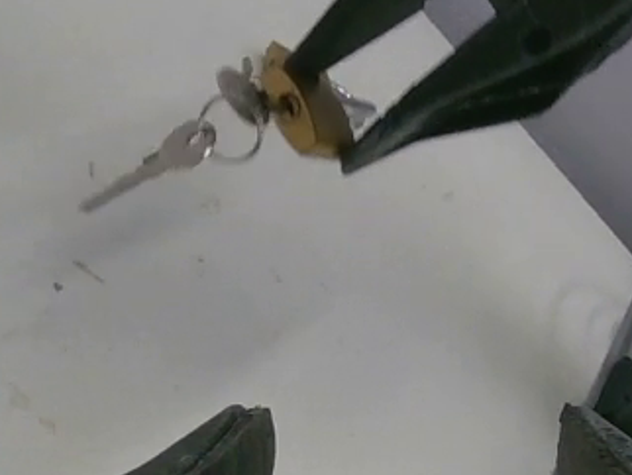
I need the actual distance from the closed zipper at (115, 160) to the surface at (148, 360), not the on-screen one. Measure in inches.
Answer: I'd need a view that shows the closed zipper, and this one doesn't.
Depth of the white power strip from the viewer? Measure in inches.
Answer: I can't spot any white power strip.
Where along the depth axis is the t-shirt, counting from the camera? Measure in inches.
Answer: I can't spot any t-shirt.
